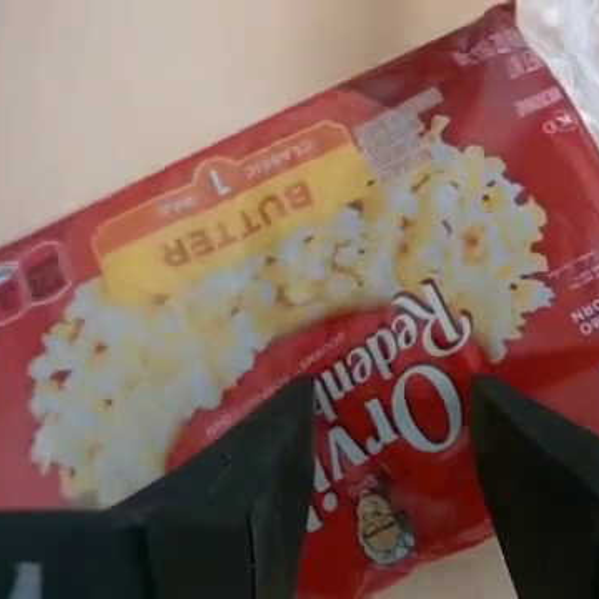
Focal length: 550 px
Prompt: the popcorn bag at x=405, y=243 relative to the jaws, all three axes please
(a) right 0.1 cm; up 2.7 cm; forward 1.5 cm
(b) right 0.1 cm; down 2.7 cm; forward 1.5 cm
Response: a

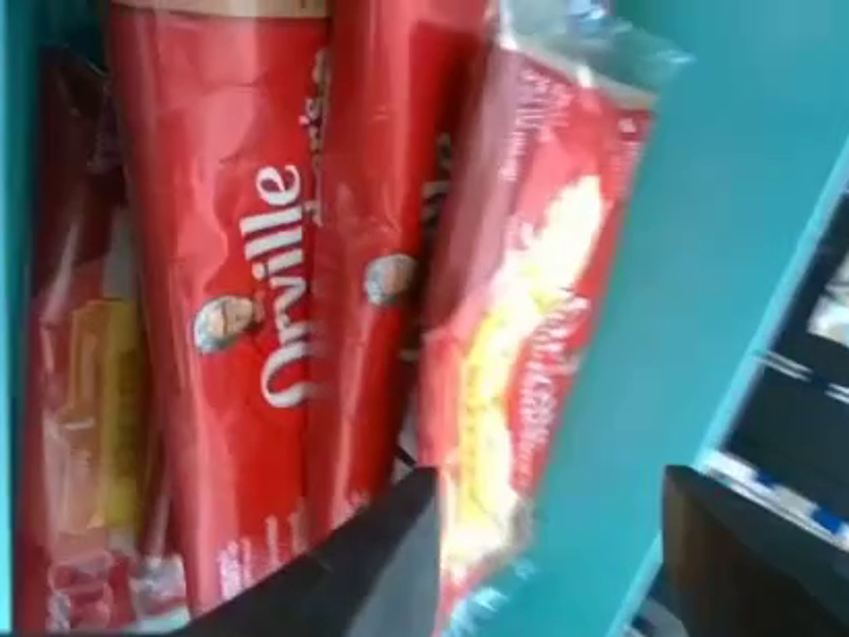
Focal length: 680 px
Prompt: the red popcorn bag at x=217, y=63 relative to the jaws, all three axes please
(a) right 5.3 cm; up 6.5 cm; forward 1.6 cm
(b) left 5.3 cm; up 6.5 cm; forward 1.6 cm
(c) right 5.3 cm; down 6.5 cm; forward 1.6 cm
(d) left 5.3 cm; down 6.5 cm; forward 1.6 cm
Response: b

